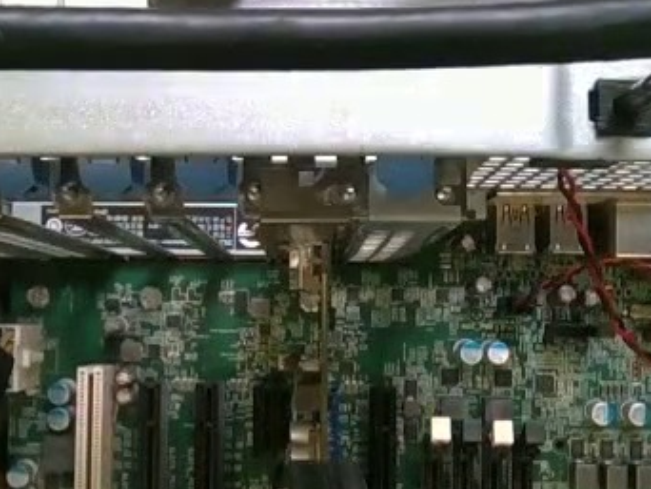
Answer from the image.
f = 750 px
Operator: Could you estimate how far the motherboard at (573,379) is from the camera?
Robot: Roughly 26.9 cm from the viewpoint.
